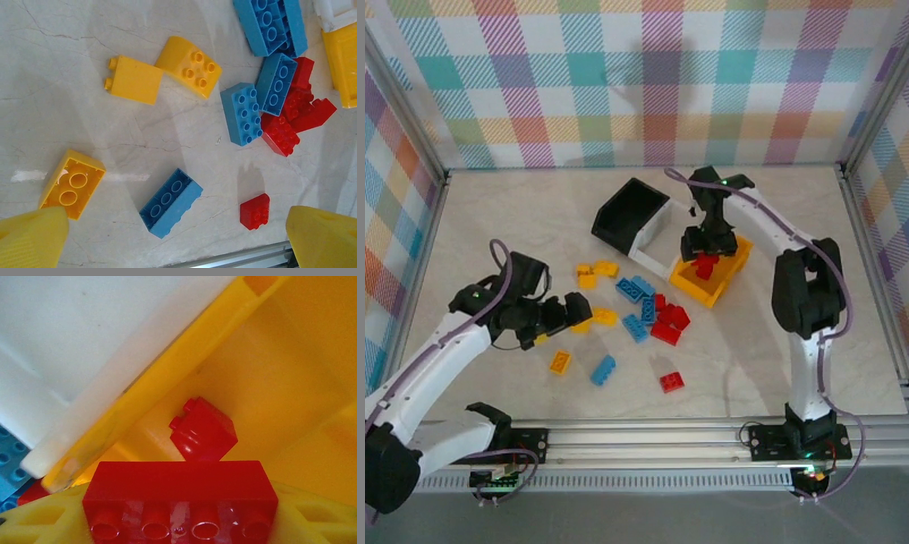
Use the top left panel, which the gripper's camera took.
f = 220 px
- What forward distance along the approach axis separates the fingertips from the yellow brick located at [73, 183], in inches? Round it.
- Around 3 in.
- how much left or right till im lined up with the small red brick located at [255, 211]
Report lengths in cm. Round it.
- 11 cm to the right.
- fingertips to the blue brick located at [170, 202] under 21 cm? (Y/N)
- Y.
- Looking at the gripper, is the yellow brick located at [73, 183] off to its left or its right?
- Left.
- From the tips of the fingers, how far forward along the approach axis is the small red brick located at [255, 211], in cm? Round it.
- Around 15 cm.
